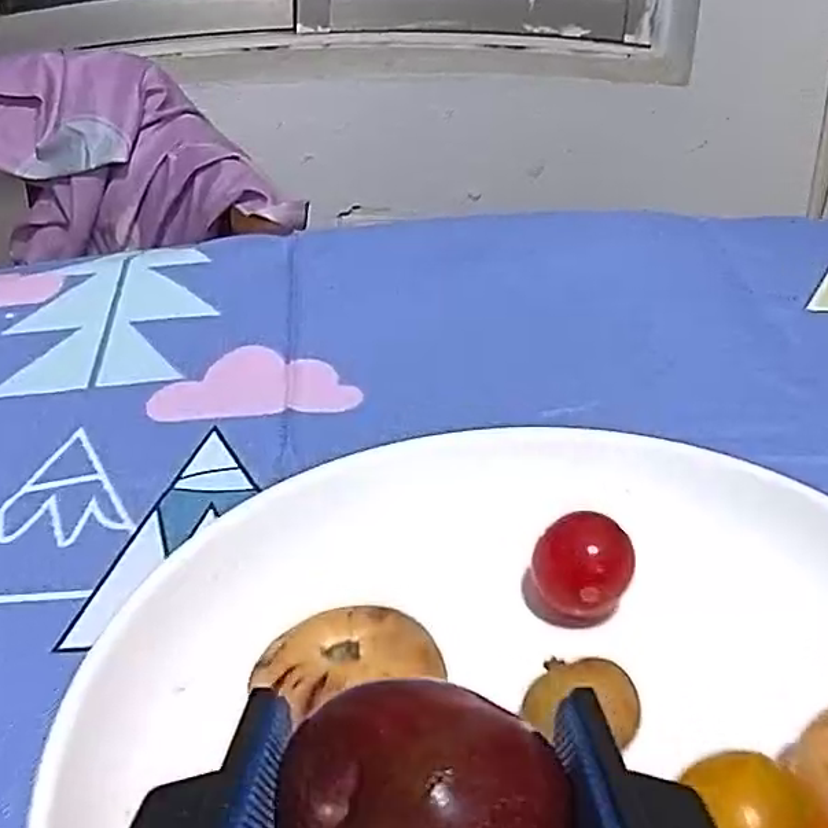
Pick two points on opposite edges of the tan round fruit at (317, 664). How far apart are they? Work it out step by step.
Actual size: about 4.3 cm
Opposite edges: (251, 684), (427, 632)
Size in pixels = sqrt((427 - 251)^2 + (684 - 632)^2) = 184 px
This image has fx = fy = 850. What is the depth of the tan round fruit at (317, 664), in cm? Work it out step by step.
Depth = focal length * actual size / size in pixels = 850 * 4.3 / 184 = 19.9 cm
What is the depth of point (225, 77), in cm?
110.3
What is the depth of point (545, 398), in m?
0.346
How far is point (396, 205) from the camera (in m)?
1.255
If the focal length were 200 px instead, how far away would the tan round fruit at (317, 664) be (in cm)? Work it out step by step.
Depth = focal length * actual size / size in pixels = 200 * 4.3 / 184 = 4.7 cm
